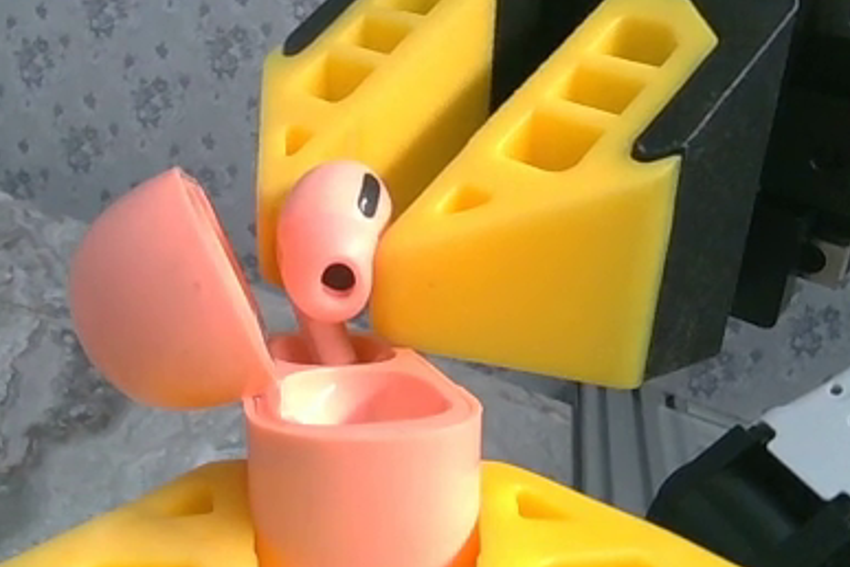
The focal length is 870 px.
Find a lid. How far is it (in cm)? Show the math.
Pixel: (170, 328)
Edge pixels: (115, 203), (205, 406)
Size in pixels = sqrt((205 - 115)^2 + (406 - 203)^2) = 222 px
Real size: about 1.9 cm
Distance from the camera = focal length * real size / size in pixels = 870 * 1.9 / 222 = 7.4 cm
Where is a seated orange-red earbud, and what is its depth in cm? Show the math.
Pixel: (334, 216)
Edge pixels: (278, 247), (371, 271)
Size in pixels = sqrt((371 - 278)^2 + (271 - 247)^2) = 96 px
Real size: about 1.2 cm
Distance from the camera = focal length * real size / size in pixels = 870 * 1.2 / 96 = 10.9 cm
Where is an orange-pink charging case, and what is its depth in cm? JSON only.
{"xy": [365, 449], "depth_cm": 6.8}
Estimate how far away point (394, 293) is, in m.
0.108
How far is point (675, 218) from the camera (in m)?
0.107
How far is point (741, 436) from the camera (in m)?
0.393
